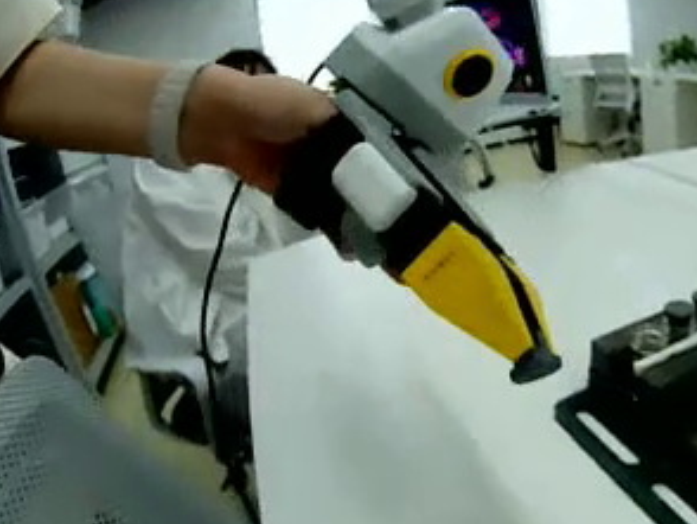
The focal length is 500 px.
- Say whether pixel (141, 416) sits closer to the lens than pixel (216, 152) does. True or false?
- false
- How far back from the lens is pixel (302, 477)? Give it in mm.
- ~284 mm
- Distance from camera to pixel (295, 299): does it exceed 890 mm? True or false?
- false
